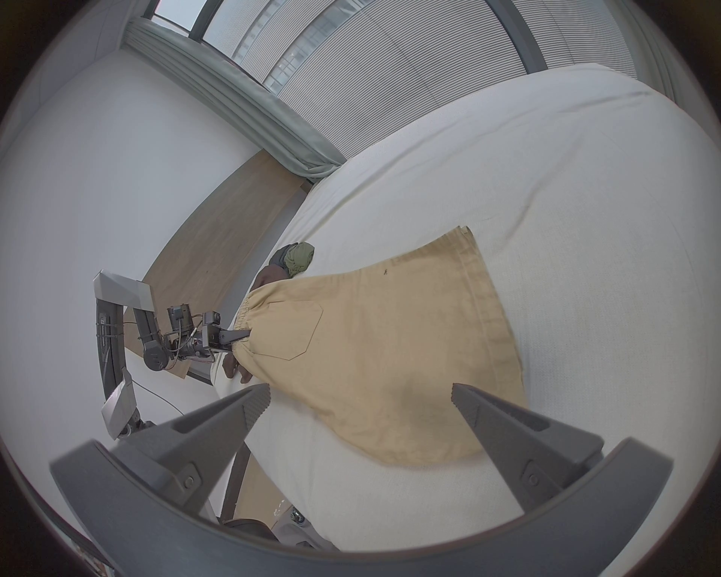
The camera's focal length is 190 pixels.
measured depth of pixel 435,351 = 0.195 m
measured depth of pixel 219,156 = 0.919 m
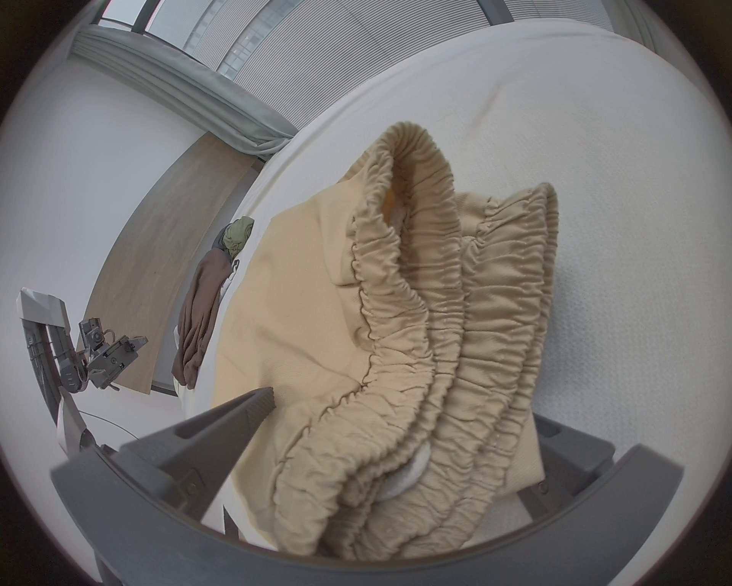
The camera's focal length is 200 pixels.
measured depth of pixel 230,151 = 0.922 m
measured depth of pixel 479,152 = 0.103 m
